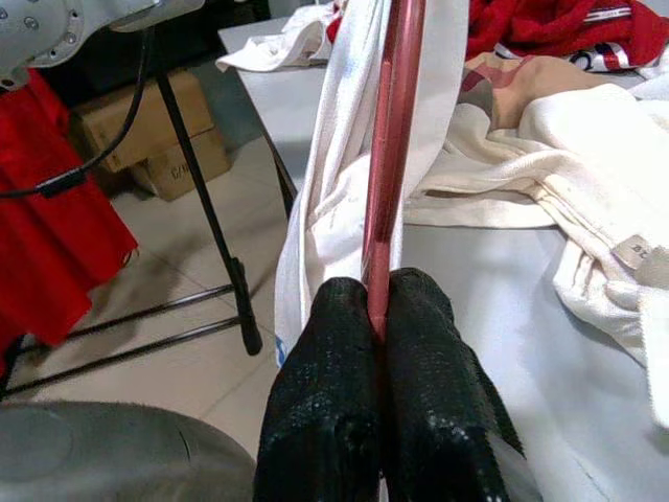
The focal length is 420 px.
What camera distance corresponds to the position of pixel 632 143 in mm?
226

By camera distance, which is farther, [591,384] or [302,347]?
[591,384]

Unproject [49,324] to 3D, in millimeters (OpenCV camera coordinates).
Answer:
(-650, 175, 961)

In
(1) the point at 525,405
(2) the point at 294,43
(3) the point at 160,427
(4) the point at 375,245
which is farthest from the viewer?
(2) the point at 294,43

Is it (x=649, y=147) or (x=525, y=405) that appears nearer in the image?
(x=525, y=405)

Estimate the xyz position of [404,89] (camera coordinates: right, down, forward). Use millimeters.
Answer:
(12, -28, 74)

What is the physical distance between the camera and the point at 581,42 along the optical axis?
0.380m

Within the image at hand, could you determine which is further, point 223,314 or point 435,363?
point 223,314

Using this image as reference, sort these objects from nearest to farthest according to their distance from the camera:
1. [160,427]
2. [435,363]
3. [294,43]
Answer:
[435,363]
[160,427]
[294,43]

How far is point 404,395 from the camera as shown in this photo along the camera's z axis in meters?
0.062

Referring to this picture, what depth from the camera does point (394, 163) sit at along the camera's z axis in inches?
2.98

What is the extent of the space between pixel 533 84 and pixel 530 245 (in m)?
0.157

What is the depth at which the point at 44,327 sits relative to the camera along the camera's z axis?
37.41 inches

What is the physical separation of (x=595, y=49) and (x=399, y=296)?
426mm

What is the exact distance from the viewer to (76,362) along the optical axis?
107.8cm

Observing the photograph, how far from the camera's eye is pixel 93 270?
1012 millimetres

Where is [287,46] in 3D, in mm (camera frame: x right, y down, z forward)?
(-56, -244, 510)

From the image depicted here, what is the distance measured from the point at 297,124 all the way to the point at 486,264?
0.222 meters

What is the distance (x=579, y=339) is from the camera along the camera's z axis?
16.7cm

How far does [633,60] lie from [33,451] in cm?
54.4

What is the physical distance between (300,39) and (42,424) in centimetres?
44.5

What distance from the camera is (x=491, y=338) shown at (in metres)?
0.171

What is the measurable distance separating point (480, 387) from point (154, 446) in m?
0.333
